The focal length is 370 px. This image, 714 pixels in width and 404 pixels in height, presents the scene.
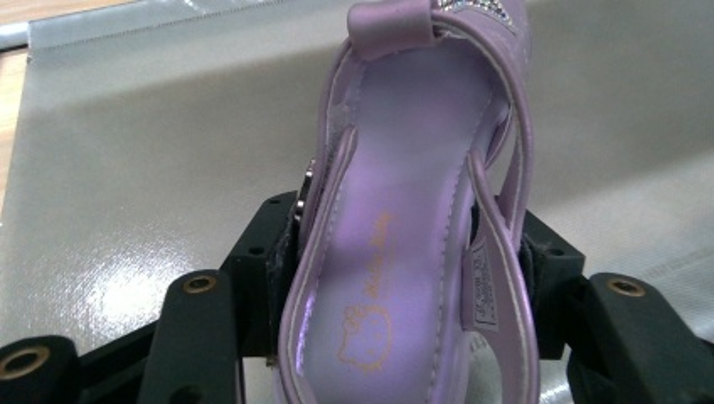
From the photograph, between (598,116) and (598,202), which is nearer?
(598,202)

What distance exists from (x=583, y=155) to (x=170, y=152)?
18.9 cm

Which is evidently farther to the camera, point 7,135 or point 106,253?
point 7,135

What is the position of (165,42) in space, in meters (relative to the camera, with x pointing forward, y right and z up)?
(0.211, -0.111, 0.093)

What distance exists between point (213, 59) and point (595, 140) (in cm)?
19.9

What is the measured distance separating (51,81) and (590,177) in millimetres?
275

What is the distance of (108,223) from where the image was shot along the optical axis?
15.2 cm

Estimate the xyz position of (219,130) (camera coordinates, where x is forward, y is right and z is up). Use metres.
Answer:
(0.176, -0.066, 0.035)

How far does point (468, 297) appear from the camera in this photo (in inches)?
3.25

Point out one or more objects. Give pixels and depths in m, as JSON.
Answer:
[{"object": "grey shelf", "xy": [152, 169], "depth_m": 0.166}, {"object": "purple sandal", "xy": [413, 228], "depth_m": 0.090}]

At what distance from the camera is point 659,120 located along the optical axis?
0.172 meters

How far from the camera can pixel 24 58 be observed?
20.7 cm

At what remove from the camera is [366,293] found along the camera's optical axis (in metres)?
0.085

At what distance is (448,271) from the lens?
0.087 m

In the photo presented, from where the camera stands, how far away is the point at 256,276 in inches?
2.92

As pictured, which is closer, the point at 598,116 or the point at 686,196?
the point at 686,196

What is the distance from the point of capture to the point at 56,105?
18.7 cm
